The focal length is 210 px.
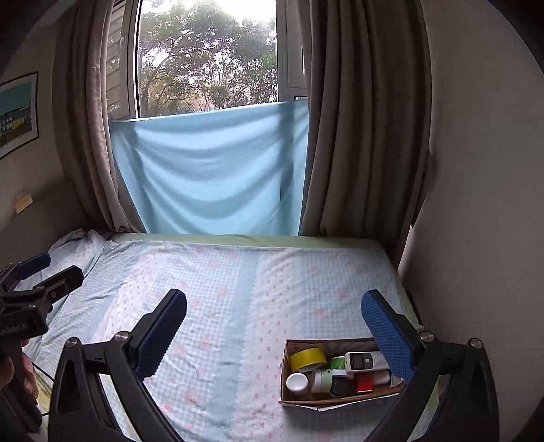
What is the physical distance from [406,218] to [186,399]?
111.4 centimetres

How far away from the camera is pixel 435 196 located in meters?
0.683

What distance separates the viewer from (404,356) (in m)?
0.064

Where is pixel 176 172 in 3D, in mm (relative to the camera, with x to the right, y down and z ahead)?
(-566, -351, 1103)

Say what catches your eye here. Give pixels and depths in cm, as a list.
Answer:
- small green-banded bottle (322,380): 40.7 cm
- blue cloth (211,170): 109.0 cm
- dark lid (340,387): 40.1 cm
- bed (221,306): 69.0 cm
- yellow tape roll (308,358): 44.3 cm
- white-capped jar (296,383): 37.9 cm

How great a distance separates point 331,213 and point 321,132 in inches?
15.05

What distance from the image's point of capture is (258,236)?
1.024 meters

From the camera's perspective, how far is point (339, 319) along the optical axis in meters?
0.623

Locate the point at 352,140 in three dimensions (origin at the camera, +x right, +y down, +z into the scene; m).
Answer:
(0.332, -0.380, 0.758)

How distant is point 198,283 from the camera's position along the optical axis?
0.781 m

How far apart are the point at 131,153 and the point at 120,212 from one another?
1.242ft

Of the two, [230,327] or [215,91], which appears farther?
[215,91]

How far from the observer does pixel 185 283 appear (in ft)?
2.547

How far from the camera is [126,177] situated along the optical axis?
3.655 ft

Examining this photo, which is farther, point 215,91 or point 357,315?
point 215,91

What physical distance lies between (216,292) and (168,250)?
1.263 feet

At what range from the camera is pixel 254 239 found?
0.993 metres

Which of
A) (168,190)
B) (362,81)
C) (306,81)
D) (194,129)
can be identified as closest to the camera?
(362,81)
